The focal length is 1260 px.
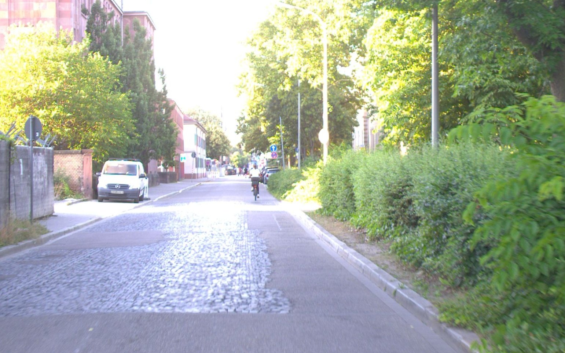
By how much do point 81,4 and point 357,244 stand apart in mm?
47464

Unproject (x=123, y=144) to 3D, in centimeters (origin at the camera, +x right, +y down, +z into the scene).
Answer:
(-758, -153, 5983)

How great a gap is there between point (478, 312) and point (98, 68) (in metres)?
50.2

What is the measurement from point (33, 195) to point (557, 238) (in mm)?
26408

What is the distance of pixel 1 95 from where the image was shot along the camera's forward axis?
58.7 meters

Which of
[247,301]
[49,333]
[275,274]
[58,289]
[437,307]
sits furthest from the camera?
[275,274]

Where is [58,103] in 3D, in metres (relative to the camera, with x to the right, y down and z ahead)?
(-10.65, -3.42, 59.56)

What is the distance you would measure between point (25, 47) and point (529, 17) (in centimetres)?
3865

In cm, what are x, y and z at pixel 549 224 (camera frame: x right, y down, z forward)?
(195, 35, 922)

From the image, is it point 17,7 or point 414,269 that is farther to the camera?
point 17,7

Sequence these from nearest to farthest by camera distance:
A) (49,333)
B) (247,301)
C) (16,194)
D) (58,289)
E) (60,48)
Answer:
(49,333)
(247,301)
(58,289)
(16,194)
(60,48)

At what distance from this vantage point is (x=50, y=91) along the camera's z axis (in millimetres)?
58428

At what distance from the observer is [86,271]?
20.8m

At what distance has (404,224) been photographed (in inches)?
942

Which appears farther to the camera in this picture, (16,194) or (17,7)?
(17,7)

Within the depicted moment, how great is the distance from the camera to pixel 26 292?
17233 mm

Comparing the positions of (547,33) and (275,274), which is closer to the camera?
(275,274)

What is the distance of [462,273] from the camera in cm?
1353

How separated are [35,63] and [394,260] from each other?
4062 centimetres

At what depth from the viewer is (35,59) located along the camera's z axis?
59851 mm

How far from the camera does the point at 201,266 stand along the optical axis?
21.4 meters

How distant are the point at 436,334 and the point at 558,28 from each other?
13676 millimetres

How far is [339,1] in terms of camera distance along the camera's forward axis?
2759 inches
